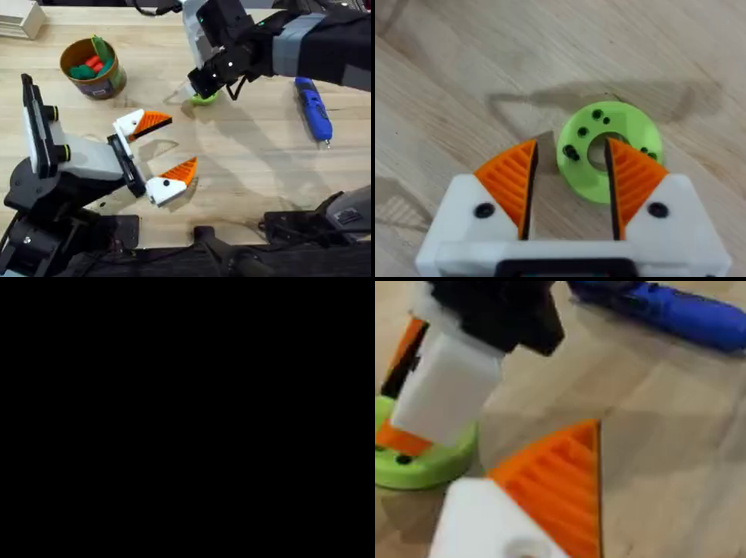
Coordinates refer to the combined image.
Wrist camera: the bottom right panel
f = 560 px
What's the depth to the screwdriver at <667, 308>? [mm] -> 569
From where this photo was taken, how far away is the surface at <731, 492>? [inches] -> 16.2
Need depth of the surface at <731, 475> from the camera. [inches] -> 16.8
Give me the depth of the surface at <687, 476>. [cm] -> 42.0
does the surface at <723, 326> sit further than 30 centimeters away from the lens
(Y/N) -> Y.
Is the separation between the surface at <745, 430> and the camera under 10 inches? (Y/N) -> N.
